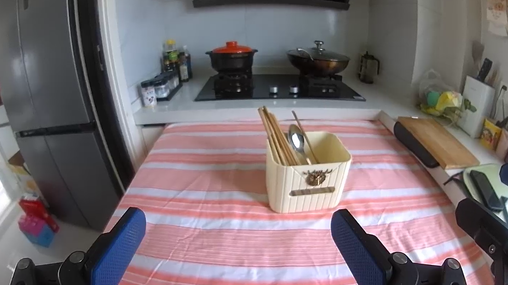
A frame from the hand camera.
Question: Ignore everything else; how wide is the red-lidded pot?
Answer: About 20.0 cm.

Question: What's the depth to the wooden chopstick @ (303, 137)?
Answer: About 48.9 cm.

